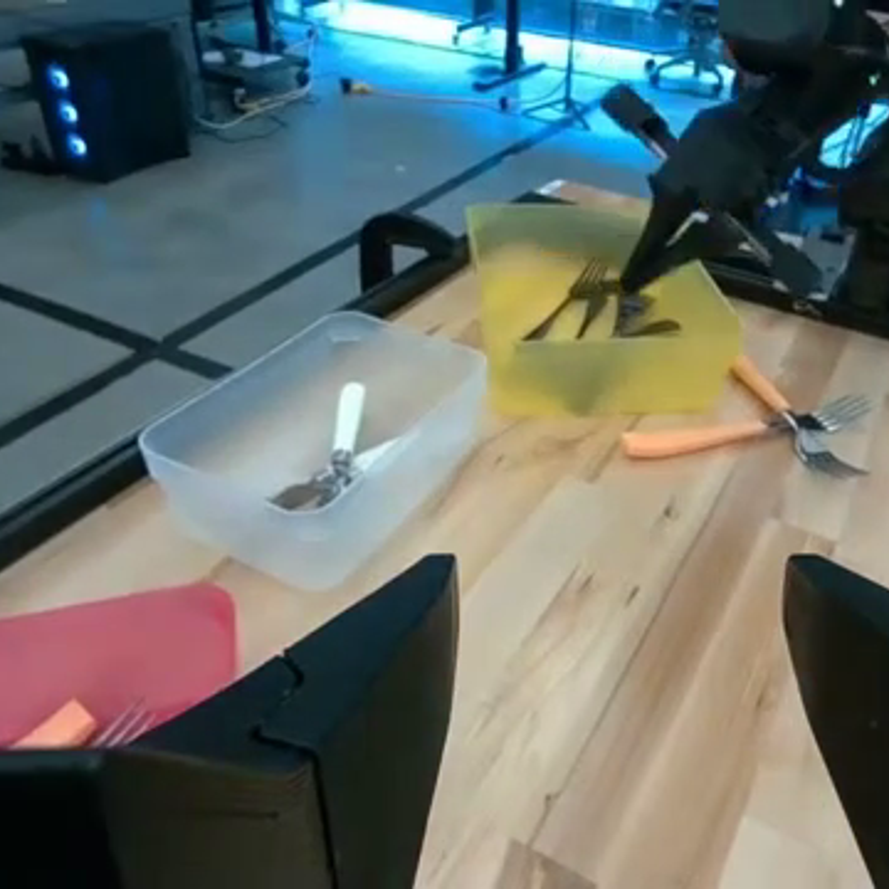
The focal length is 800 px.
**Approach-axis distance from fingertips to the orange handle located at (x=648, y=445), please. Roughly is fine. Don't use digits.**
forty-two centimetres

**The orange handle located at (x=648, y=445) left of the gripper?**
no

